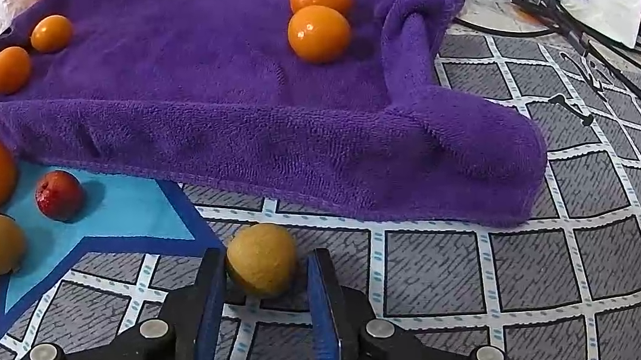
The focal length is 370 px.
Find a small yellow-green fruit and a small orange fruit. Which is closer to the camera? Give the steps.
Small yellow-green fruit: pixel (260, 254), depth ≈ 11.2 cm
Small orange fruit: pixel (320, 34), depth ≈ 18.3 cm
Depths: 11.2 < 18.3
Closer to the camera: small yellow-green fruit
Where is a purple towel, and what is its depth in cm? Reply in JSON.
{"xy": [177, 77], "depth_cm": 20.7}
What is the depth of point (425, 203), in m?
0.128
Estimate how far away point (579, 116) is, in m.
0.145
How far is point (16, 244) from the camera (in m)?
0.134
